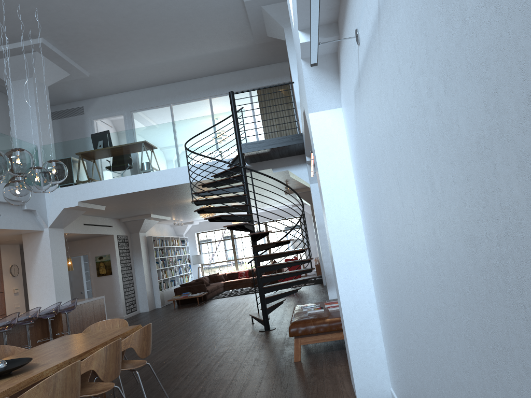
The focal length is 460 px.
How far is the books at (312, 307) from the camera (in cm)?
656.6
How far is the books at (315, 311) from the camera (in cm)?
629.9
